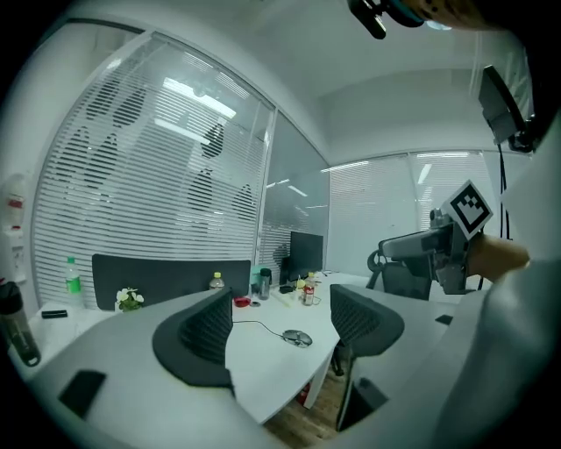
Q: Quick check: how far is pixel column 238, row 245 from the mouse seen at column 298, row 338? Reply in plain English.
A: 60 cm or so.
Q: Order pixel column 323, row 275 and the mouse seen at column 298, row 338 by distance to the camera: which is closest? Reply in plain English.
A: The mouse seen at column 298, row 338 is closer.
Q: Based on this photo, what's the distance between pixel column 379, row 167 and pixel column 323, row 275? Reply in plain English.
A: Somewhere around 159 cm.
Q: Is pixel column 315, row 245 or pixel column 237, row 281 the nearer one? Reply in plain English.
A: Pixel column 237, row 281 sits closer.
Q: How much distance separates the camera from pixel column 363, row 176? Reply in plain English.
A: Depth: 159 cm.
